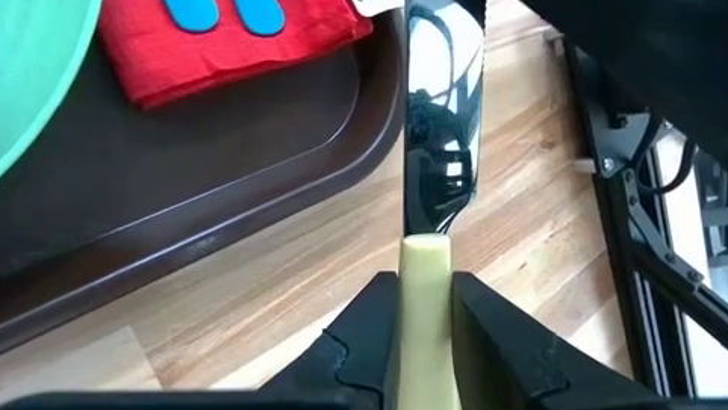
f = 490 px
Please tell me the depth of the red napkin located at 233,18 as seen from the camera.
220 mm
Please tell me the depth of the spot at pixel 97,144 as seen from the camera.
200 mm
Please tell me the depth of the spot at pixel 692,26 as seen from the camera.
81 mm
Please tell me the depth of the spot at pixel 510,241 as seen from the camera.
349 mm
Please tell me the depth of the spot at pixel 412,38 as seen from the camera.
104 mm
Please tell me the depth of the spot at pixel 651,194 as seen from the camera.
409 mm
